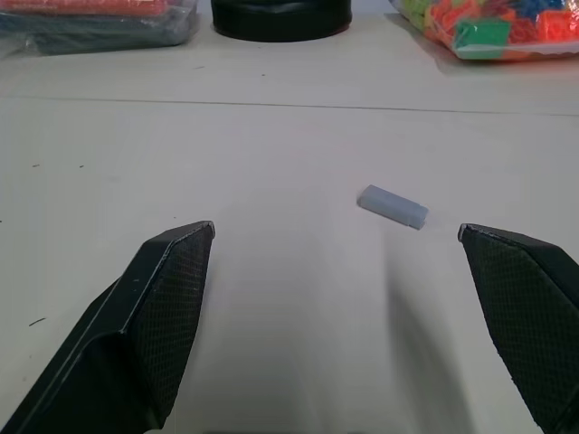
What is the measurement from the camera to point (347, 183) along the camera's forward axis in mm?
200

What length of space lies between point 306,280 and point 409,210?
69 mm

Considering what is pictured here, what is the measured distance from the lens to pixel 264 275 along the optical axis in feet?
0.49

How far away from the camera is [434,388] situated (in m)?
0.11

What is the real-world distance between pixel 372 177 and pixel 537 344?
5.66 inches

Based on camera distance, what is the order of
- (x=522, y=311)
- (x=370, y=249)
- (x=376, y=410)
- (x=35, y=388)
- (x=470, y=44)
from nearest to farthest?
(x=35, y=388) → (x=522, y=311) → (x=376, y=410) → (x=370, y=249) → (x=470, y=44)

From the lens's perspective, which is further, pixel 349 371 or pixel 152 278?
pixel 349 371

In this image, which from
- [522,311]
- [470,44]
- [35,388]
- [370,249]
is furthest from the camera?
[470,44]

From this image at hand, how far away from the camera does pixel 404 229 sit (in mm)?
171

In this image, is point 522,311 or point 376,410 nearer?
point 522,311

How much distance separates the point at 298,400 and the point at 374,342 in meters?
0.03

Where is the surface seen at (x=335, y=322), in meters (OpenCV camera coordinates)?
(0.019, 0.039, 0.133)

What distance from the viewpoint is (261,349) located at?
122 mm

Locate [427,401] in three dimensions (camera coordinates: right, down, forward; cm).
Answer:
(4.5, 5.8, 11.0)

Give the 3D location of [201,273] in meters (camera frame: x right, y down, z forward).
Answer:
(-0.021, 0.014, 0.091)

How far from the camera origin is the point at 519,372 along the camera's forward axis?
0.07 meters

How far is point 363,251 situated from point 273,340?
0.06 m

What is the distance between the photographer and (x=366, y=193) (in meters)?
0.19

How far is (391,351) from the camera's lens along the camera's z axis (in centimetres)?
12.4

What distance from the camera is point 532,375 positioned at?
7.0cm

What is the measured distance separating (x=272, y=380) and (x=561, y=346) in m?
0.08

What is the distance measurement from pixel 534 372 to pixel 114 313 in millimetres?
80

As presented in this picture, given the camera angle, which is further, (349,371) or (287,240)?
(287,240)
